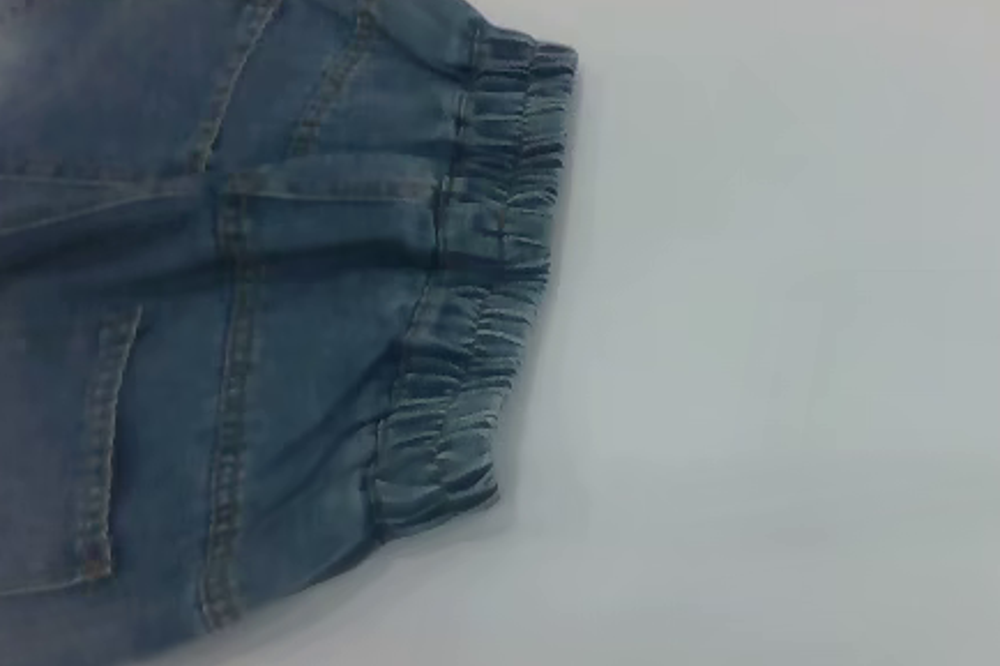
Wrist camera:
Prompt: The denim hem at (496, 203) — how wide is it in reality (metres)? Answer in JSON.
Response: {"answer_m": 0.04}

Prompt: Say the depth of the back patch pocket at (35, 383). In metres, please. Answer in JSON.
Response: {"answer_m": 0.49}

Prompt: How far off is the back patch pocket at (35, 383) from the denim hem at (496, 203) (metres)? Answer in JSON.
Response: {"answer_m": 0.17}

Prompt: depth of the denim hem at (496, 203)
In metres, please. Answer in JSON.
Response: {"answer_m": 0.52}

